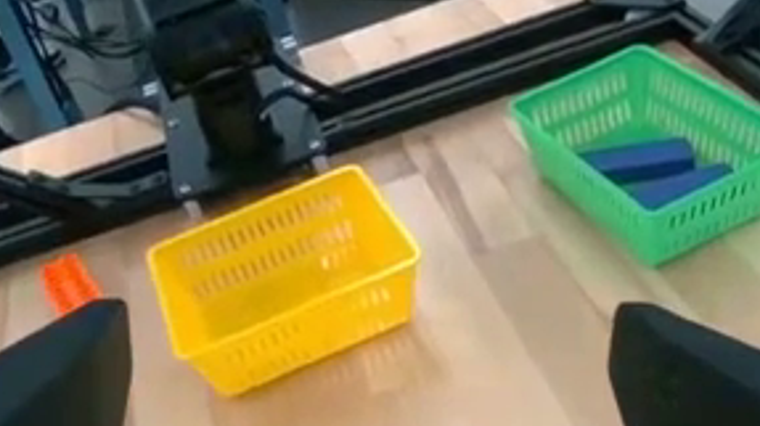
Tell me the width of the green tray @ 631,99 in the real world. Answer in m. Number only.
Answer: 0.161
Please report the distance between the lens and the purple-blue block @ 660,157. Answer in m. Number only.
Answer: 0.558
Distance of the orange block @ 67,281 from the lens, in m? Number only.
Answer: 0.629
